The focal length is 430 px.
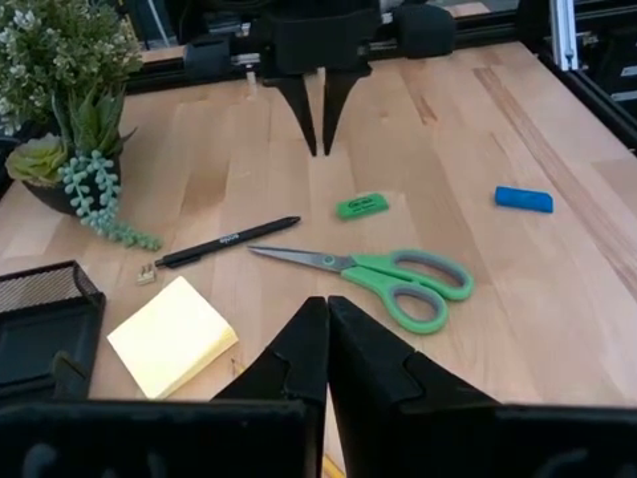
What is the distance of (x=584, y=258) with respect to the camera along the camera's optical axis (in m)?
0.367

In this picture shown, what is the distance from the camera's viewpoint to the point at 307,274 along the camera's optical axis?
0.378 m

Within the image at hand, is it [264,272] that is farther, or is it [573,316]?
[264,272]

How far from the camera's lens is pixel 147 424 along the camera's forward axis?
3.3cm

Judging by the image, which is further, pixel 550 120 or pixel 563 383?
pixel 550 120

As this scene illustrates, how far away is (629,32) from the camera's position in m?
0.649

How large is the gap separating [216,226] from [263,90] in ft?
0.938

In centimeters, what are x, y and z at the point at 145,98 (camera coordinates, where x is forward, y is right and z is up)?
(64.9, -26.9, 21.7)

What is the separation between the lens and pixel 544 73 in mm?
587

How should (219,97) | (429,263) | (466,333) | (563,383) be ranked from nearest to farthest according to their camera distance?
1. (563,383)
2. (466,333)
3. (429,263)
4. (219,97)

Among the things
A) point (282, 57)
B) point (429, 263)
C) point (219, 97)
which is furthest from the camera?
point (219, 97)

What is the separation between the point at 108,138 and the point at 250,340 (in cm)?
26.6

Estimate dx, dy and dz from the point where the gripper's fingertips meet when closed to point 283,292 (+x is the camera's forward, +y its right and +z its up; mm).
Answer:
(256, -32, -26)

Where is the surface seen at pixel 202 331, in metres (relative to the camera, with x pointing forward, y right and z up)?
(0.324, -0.090, -0.071)

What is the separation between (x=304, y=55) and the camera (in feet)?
0.830

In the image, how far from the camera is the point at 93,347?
0.337 metres

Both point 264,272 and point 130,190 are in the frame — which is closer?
point 264,272

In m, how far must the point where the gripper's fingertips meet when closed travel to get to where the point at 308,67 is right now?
0.194

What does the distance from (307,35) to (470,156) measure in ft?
0.945

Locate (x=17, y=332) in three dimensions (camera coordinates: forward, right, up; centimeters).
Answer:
(35.4, -26.3, -8.2)

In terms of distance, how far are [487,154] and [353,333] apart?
443 mm

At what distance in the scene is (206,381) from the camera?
12.31 inches

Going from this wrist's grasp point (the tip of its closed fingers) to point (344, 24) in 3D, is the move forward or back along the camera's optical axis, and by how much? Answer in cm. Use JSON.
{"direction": "forward", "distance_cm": 13.0}

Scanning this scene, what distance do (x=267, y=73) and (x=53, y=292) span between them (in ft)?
0.865

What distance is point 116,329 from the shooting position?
339 mm

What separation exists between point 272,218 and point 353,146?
0.144m

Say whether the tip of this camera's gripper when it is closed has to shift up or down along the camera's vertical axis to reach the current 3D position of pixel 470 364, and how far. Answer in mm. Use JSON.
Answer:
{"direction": "down", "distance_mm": 68}
